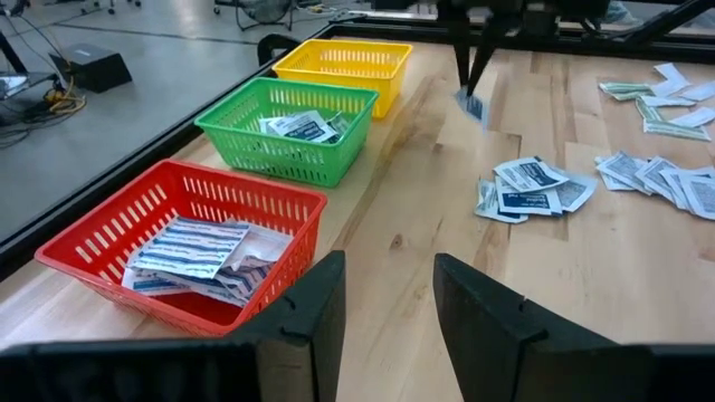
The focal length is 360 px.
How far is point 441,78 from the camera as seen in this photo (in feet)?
1.721

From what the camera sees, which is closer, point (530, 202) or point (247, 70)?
point (530, 202)

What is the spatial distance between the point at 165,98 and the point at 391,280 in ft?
9.073

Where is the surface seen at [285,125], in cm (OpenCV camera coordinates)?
(-7.2, -7.5, 34.5)

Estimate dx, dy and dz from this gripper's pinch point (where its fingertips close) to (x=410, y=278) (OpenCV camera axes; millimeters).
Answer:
(26, 35, 154)

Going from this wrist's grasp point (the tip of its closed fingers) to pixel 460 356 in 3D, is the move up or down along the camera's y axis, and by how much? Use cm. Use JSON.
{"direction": "down", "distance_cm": 1.7}

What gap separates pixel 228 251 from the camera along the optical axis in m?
0.250

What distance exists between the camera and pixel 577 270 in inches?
10.29

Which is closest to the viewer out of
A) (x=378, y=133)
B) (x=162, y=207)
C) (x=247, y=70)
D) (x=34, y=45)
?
(x=162, y=207)

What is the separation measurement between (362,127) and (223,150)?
0.452ft

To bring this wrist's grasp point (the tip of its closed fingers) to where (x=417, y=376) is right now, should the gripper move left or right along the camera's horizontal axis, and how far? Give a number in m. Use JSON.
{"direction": "right", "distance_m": 0.023}

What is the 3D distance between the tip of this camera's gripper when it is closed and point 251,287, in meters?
0.152

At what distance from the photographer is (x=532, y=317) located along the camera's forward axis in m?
0.067

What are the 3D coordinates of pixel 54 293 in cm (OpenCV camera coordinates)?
(-22.9, 6.6, 26.7)

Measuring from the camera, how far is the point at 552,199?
1.022ft

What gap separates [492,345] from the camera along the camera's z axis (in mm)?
70

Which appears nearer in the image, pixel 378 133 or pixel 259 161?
pixel 259 161

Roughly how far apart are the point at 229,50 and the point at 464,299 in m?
3.624

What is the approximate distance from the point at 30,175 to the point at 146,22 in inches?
114.89

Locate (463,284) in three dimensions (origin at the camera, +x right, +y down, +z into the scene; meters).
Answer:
(0.024, 0.019, 0.084)

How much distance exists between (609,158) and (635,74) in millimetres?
251

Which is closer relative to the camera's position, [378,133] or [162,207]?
[162,207]

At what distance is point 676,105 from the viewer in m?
0.432

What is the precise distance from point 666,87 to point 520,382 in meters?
0.578

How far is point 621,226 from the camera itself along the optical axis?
0.291 m

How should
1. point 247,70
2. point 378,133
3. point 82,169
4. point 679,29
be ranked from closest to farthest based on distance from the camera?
point 378,133
point 679,29
point 82,169
point 247,70

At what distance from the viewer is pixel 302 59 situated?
0.484m
